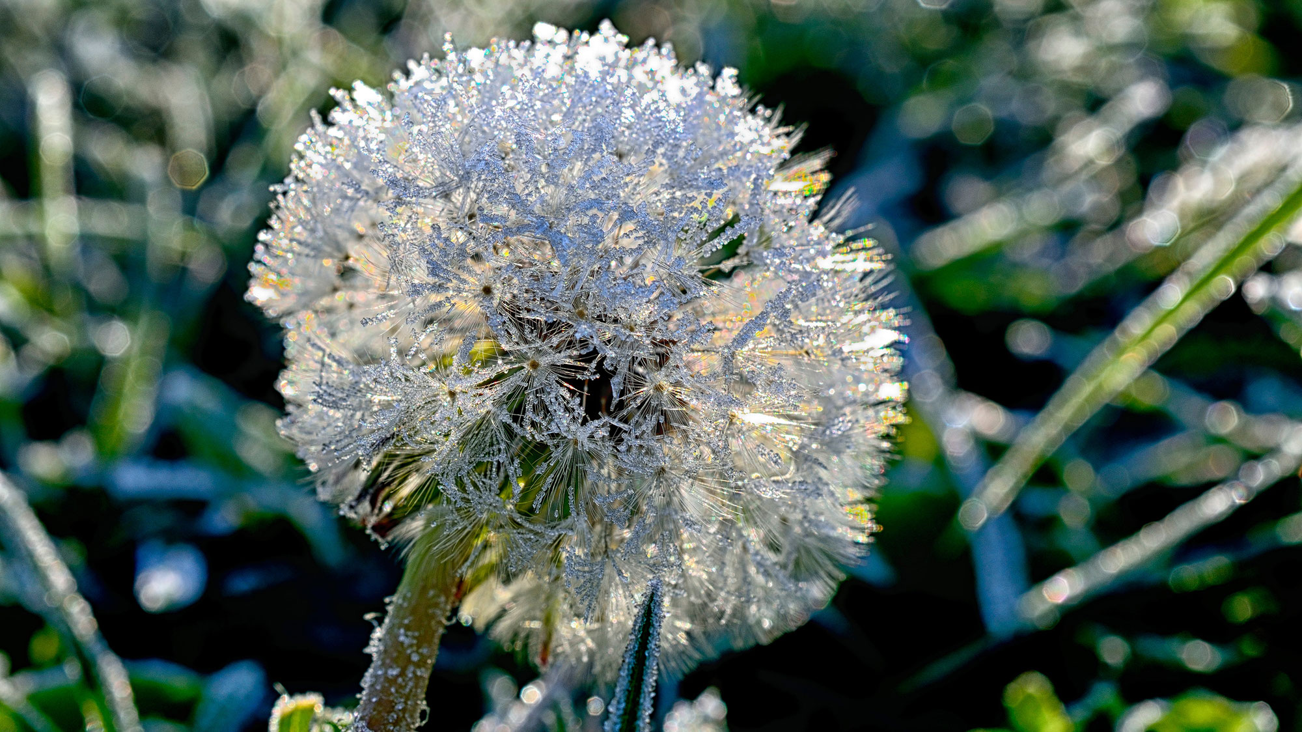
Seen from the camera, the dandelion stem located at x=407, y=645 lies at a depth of 3 inches.
